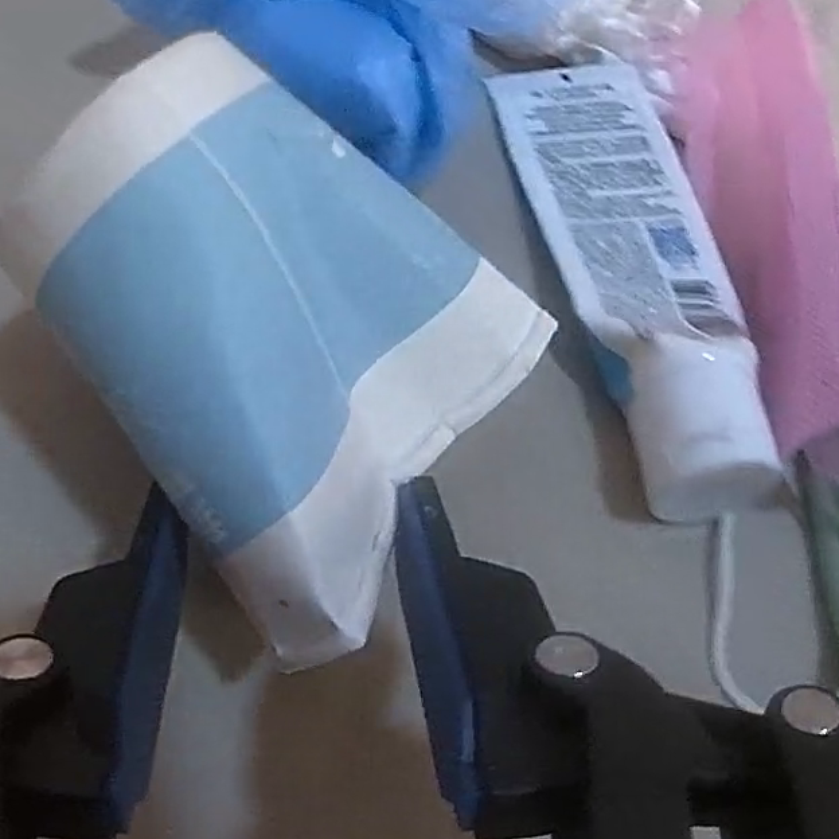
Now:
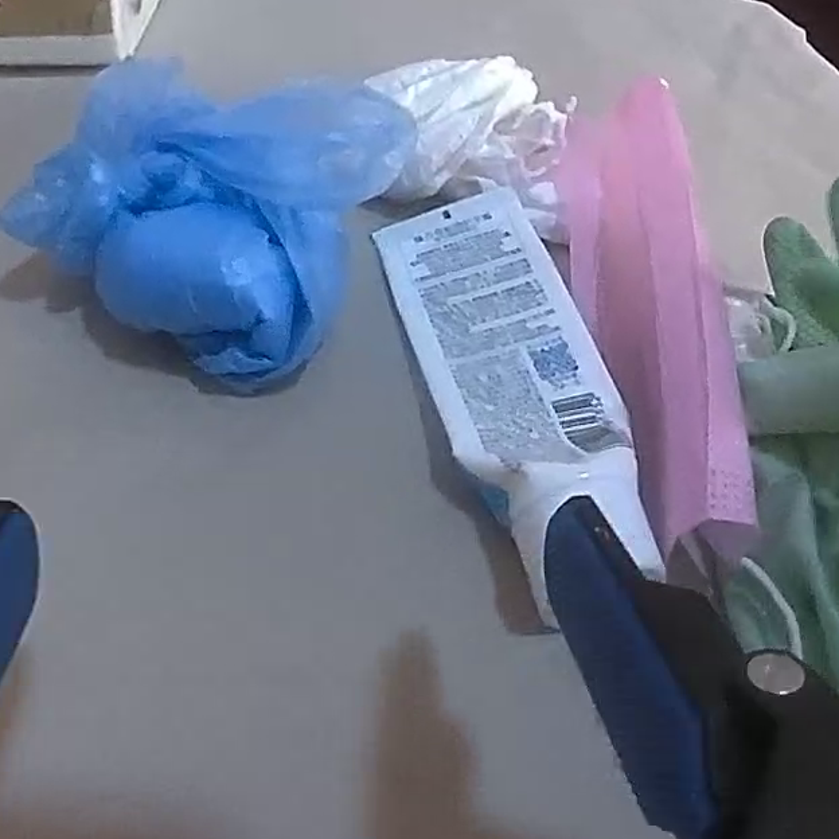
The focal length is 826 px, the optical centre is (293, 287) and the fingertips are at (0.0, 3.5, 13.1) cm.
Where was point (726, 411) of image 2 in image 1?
out of view
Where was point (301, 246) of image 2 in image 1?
[440, 65]
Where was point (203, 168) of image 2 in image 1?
out of view
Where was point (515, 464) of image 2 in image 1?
[645, 333]
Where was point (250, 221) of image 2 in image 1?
[390, 27]
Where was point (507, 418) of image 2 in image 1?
[626, 289]
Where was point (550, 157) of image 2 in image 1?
[672, 47]
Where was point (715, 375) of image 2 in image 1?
out of view
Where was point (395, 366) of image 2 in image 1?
[507, 214]
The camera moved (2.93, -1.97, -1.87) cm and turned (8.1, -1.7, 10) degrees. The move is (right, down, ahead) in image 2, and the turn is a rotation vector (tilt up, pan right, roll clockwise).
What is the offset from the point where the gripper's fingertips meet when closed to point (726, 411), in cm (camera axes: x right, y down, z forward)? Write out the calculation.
In image 1: out of view, so can't triangulate
Depth ≈ 15.5 cm
Right of the camera ≈ 9.1 cm
Down from the camera ≈ 2.6 cm
Offset = (right, down, depth) − fingertips = (9.1, 2.6, 15.5) − (0.0, 3.5, 13.1) = (9.1, -0.9, 2.4) cm
Between the fingers? no
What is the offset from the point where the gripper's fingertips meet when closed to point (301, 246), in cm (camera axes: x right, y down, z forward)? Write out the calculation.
In image 1: (440, 65)
Lens distortion: small
Corrected for the turn = (440, 65) rotated by (-8.1, 1.7, -10) degrees = (431, 162)
Shift in x = 431 − 301 = 130 px
Pixels from centre = 431 − 293 = 138 px
Depth = (focal length × move right − pixels from centre × move ahead) / shift = (826 × 2.93 − 138 × (-1.87)) / 130 = (2420.18 − (-258.06)) / 130 = 2678.24 / 130 = 20.6 cm
Right of the camera = (x − centre x) × depth / focal length = (301 − 293) × 20.6 / 826 = 0.2 cm
Down from the camera = (y − centre y) × depth / focal length = (246 − 287) × 20.6 / 826 = -1.0 cm
Offset = (right, down, depth) − fingertips = (0.2, -1.0, 20.6) − (0.0, 3.5, 13.1) = (0.2, -4.5, 7.5) cm
Between the fingers? no
